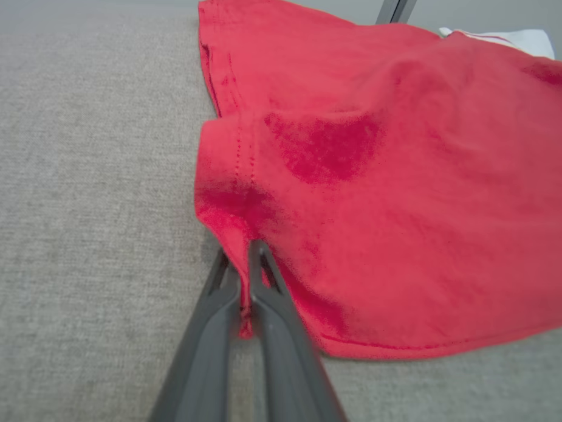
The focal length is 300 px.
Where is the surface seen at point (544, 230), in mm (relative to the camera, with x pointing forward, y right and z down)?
(148, 125, 9)

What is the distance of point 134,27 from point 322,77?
0.157 m

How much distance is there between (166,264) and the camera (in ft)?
0.344

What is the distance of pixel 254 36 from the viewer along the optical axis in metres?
0.237

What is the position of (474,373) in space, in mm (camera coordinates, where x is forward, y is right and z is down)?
(105, 67, 57)

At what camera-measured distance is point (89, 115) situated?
0.484 ft

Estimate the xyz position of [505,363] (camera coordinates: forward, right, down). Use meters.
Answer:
(0.109, 0.081, 0.055)

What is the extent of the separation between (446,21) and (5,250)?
79.6 cm

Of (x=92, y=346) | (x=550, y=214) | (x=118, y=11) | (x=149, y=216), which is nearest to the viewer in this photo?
(x=92, y=346)

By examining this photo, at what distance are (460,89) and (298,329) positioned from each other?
0.218 metres

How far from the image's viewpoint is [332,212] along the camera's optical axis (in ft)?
0.438

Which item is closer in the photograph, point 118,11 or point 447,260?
point 447,260

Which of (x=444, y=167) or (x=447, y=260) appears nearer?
(x=447, y=260)

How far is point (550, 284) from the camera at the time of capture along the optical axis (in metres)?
0.129

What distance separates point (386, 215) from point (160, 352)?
0.350 feet

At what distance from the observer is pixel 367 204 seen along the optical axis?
14.0 centimetres

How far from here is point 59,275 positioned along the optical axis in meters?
0.095

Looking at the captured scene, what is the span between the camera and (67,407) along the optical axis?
0.247ft

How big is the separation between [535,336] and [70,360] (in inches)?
6.63

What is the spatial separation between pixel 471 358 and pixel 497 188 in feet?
0.315

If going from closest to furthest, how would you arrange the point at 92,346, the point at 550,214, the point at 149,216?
the point at 92,346, the point at 149,216, the point at 550,214

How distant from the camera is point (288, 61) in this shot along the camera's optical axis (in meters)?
0.218
